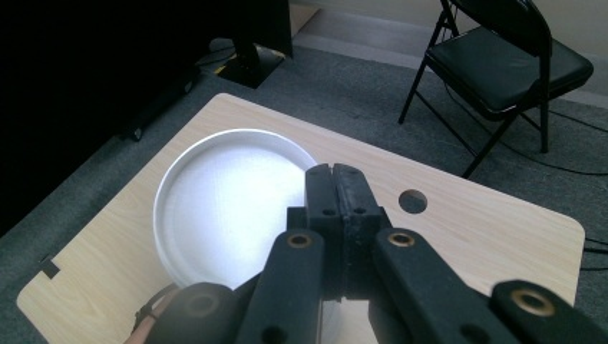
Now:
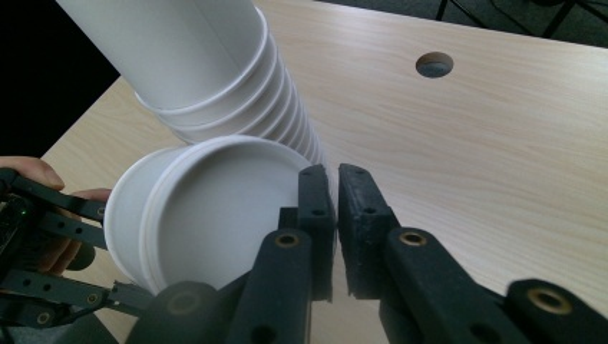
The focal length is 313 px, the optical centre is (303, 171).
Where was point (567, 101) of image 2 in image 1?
[508, 245]
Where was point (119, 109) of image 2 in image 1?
[137, 211]
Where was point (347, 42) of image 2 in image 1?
hidden
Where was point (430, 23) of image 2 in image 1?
[409, 162]
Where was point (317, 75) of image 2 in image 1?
hidden
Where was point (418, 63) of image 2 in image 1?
[400, 198]
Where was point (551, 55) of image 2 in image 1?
[496, 204]
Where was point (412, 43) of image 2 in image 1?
[395, 179]
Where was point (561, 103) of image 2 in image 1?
[504, 247]
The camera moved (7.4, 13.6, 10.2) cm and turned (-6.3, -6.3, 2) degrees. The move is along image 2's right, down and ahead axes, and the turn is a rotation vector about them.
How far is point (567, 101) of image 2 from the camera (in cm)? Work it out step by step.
Same point in image 1: (508, 245)
Lens distortion: small
With the camera's turn undone = (508, 245) rotated by (6.3, 6.3, -2) degrees = (559, 206)
Disparity in y = 206 - 101 = 105 px
Pixels from centre = 206 - 171 = 35 px
Depth = (focal length * move down - pixels from centre * move ahead) / disparity = (313 * 13.6 - 35 * 10.2) / 105 = (4256.8 - 357) / 105 = 3899.8 / 105 = 37.1 cm
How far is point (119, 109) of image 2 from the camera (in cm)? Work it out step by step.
Same point in image 1: (137, 211)
Lens distortion: small
With the camera's turn undone = (137, 211) rotated by (6.3, 6.3, -2) degrees = (181, 180)
Disparity in y = 180 - 109 = 71 px
Pixels from centre = 180 - 171 = 9 px
Depth = (focal length * move down - pixels from centre * move ahead) / disparity = (313 * 13.6 - 9 * 10.2) / 71 = (4256.8 - 91.8) / 71 = 4165 / 71 = 58.7 cm
